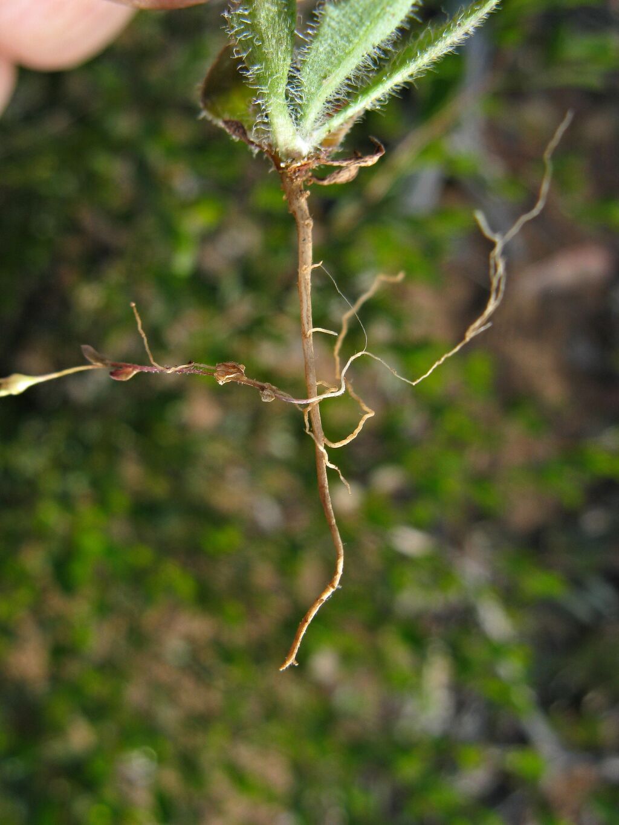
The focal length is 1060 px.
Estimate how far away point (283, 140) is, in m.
0.114
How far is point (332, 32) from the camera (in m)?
0.102
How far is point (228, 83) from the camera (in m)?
0.117
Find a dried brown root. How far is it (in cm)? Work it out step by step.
Pixel: (494, 280)
Endpoints: (311, 404), (571, 111)
Size in the image = sqrt((571 - 311)^2 + (404 - 111)^2) = 392 px
Physical size: about 4.8 cm
Depth = focal length * physical size / size in the image = 1060 * 4.8 / 392 = 13.0 cm
